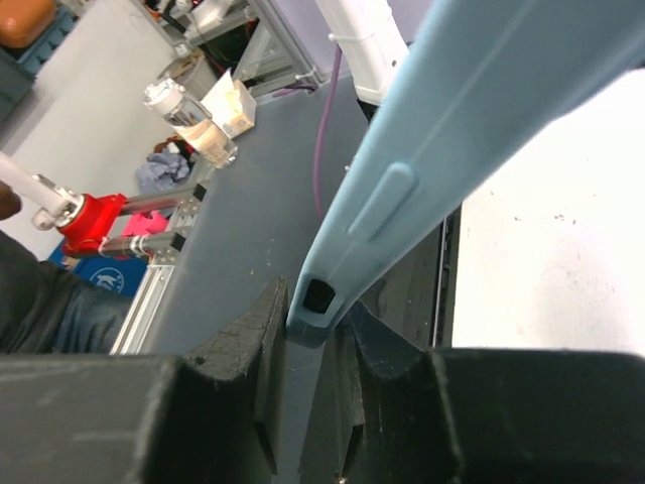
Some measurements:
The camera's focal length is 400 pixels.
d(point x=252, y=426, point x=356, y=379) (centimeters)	2.3
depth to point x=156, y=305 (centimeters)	73.8
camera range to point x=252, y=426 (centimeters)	6.7
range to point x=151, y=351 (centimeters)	67.6
